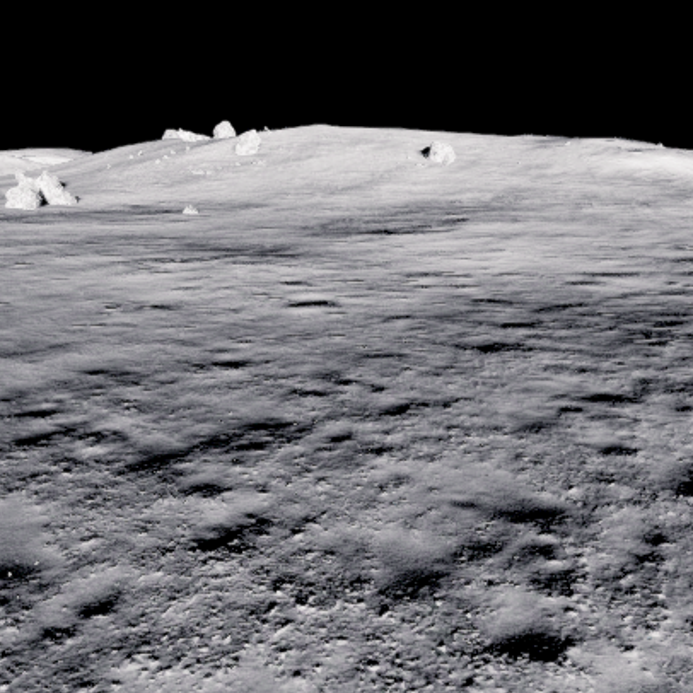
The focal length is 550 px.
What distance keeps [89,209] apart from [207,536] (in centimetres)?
4732

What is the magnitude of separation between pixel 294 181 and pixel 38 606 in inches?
2179

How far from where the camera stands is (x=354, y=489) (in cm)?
711

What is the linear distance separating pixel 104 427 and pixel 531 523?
647 centimetres

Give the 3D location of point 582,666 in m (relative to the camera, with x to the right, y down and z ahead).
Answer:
(1.91, 2.60, 4.69)

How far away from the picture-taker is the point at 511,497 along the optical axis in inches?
274

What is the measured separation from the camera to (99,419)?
9.00 metres

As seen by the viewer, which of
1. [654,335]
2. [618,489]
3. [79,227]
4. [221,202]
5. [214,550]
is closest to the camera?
[214,550]

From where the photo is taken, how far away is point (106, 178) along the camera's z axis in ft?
211

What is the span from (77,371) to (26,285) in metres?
10.4

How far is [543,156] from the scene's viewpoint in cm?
6500

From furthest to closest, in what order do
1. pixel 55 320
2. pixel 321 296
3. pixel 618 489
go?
pixel 321 296, pixel 55 320, pixel 618 489

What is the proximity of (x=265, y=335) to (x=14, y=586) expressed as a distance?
8711 millimetres

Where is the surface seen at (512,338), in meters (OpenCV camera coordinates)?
(3.94, -0.22, 13.29)

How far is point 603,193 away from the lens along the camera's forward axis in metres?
48.6

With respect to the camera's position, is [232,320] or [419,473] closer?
[419,473]

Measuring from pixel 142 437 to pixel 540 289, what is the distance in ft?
47.0

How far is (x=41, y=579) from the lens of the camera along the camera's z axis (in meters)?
5.49

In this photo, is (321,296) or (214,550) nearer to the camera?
(214,550)

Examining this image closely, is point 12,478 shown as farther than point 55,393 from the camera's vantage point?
No

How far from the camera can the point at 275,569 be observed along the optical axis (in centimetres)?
569

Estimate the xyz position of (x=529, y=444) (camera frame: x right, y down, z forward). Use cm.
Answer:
(268, 142, 827)

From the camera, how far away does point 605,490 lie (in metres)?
7.14
